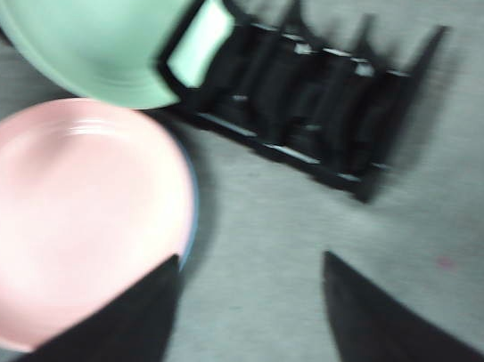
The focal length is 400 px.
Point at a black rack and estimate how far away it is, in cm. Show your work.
Location: (347, 116)
Edge pixels: (181, 18), (404, 114)
Apparent span = sqrt((404 - 181)^2 + (114 - 18)^2) = 243 px
True span ≈ 17.8 cm
Distance = focal length * true span / apparent span = 400 * 17.8 / 243 = 29.3 cm
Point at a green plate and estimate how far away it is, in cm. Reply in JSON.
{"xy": [89, 20], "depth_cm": 31.5}
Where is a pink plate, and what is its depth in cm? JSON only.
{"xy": [77, 195], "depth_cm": 34.7}
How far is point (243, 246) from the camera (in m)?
0.32
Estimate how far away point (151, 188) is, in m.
0.34
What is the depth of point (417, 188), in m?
0.32
